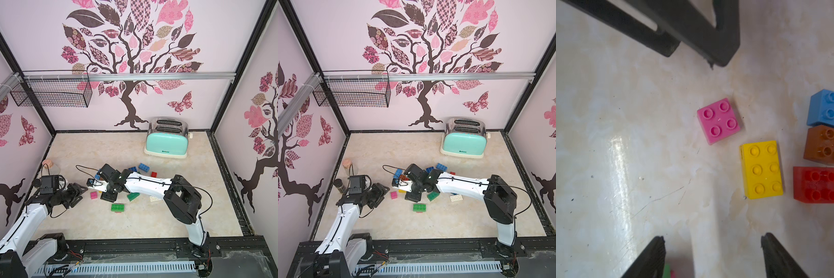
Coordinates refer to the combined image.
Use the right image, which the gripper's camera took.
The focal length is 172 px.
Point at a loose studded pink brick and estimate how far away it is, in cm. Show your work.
Pixel: (718, 121)
Opposite edges: (711, 104), (726, 137)
Size in the image = sqrt((726 - 711)^2 + (137 - 104)^2) = 36 px
Actual size: about 3.2 cm
Distance = focal length * actual size / size in the image = 172 * 3.2 / 36 = 15.3 cm
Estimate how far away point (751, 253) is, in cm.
17.1
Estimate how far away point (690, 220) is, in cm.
16.8
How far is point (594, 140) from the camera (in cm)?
16.8
